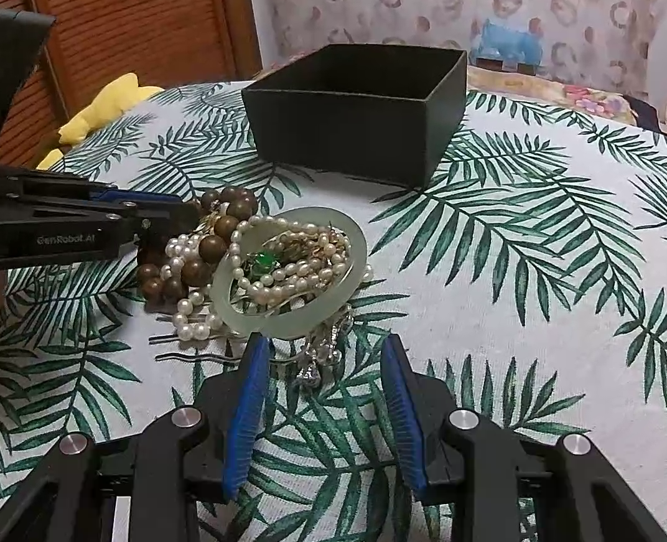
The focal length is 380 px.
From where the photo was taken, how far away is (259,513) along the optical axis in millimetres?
111

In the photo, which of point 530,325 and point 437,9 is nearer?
point 530,325

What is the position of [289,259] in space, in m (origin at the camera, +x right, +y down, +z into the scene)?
(-0.021, -0.005, 0.178)

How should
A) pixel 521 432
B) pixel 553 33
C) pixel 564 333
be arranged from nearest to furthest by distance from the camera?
pixel 521 432 < pixel 564 333 < pixel 553 33

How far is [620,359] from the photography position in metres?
0.13

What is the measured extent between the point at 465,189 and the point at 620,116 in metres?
1.21

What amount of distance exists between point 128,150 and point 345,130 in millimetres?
245

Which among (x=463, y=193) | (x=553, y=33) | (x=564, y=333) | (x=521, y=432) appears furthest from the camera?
(x=553, y=33)

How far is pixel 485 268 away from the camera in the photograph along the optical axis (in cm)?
17.5

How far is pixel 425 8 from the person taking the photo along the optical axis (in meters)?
1.65

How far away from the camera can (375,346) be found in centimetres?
15.5

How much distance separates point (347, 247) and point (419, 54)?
20.8cm

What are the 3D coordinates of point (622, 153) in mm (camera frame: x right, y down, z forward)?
(237, -92, 236)

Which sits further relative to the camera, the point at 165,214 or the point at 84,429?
the point at 165,214

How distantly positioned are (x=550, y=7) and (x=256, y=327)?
2.13 meters

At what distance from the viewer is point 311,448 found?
5.00 inches

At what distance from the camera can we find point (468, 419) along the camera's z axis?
78mm

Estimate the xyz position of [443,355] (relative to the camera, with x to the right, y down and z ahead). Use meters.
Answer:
(0.044, 0.034, 0.147)

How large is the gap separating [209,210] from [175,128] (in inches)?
7.85

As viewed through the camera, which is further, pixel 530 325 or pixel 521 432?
pixel 530 325

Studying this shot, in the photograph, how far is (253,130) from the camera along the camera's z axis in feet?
0.83

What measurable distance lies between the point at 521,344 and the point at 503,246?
0.06m

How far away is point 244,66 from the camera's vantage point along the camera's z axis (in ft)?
4.59
